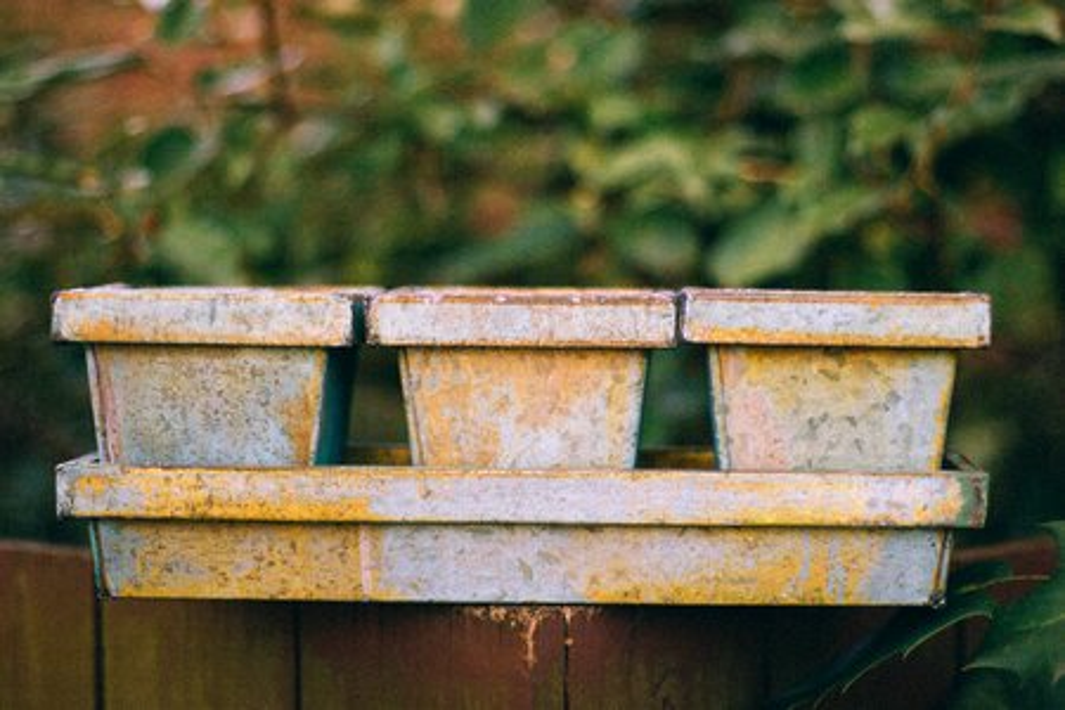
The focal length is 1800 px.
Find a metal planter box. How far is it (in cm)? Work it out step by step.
Position in the image: (519, 533)
Edges: (65, 512), (980, 519)
Size in the image = √((980 − 65)² + (519 − 512)²) = 915 px
Real size ≈ 36.5 cm
Distance from the camera = focal length × real size ÷ size in the image = 1800 × 36.5 ÷ 915 = 71.8 cm
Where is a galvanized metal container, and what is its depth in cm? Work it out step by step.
Position in the image: (526, 453)
Edges: (65, 467), (980, 474)
Size in the image = √((980 − 65)² + (474 − 467)²) = 915 px
Real size ≈ 36.5 cm
Distance from the camera = focal length × real size ÷ size in the image = 1800 × 36.5 ÷ 915 = 71.8 cm
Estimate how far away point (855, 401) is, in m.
0.72
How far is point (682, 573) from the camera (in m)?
0.72
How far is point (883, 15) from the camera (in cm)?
95.4
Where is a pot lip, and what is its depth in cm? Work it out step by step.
Position in the image: (211, 315)
Edges: (53, 315), (360, 315)
Size in the image = 360 − 53 = 307 px
Real size ≈ 12.1 cm
Distance from the camera = focal length × real size ÷ size in the image = 1800 × 12.1 ÷ 307 = 70.9 cm
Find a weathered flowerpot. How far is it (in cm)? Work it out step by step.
Position in the image: (216, 372)
Edges: (55, 337), (351, 379)
Size in the image = √((351 − 55)² + (379 − 337)²) = 299 px
Real size ≈ 12.0 cm
Distance from the camera = focal length × real size ÷ size in the image = 1800 × 12.0 ÷ 299 = 72.2 cm
